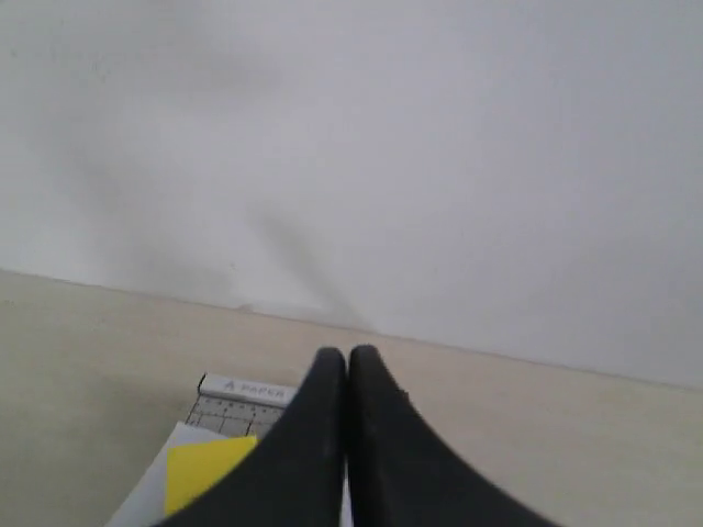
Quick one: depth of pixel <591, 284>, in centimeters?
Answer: Its depth is about 55.0 centimeters.
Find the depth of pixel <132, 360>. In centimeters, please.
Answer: About 58.6 centimeters from the camera.
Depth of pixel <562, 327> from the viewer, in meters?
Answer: About 0.585 meters from the camera.
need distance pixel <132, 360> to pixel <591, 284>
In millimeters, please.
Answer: Looks like 487 millimeters.
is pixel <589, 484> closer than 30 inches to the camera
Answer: Yep.
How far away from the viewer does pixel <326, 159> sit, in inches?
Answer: Around 21.0 inches.
